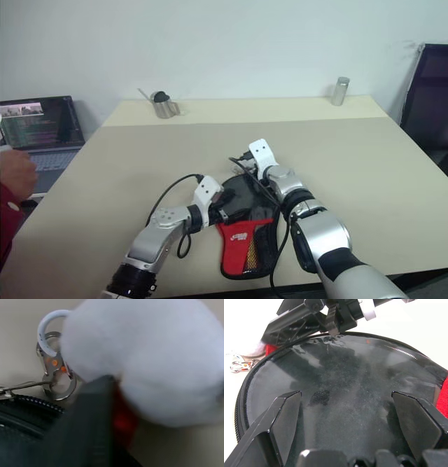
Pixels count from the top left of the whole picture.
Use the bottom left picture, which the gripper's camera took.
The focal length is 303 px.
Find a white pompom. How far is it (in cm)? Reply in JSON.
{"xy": [154, 350], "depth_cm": 9.5}
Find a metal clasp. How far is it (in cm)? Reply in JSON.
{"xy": [53, 369], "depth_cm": 12.5}
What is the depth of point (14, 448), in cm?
10.8
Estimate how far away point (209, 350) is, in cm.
9.5
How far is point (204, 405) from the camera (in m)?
0.09
